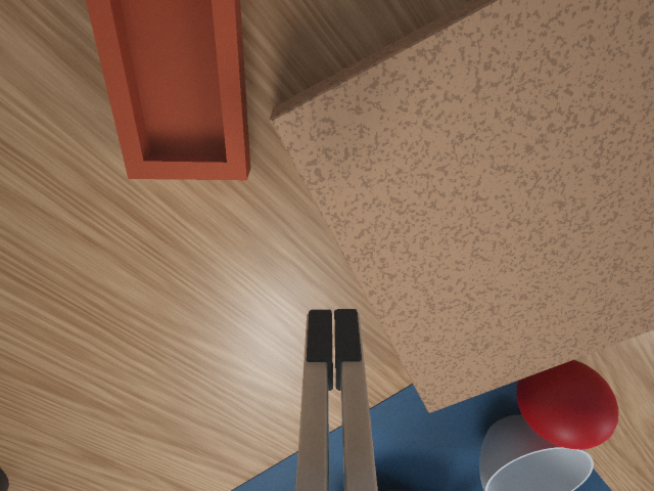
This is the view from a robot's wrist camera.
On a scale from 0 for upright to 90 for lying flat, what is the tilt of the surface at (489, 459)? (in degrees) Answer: 13
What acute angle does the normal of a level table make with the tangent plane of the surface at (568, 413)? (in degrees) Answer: 41
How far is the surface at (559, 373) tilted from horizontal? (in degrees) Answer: 87
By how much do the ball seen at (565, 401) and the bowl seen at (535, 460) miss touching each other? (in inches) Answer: 0.3
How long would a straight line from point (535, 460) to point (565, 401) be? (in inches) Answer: 5.0
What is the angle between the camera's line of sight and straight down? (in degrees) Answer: 30
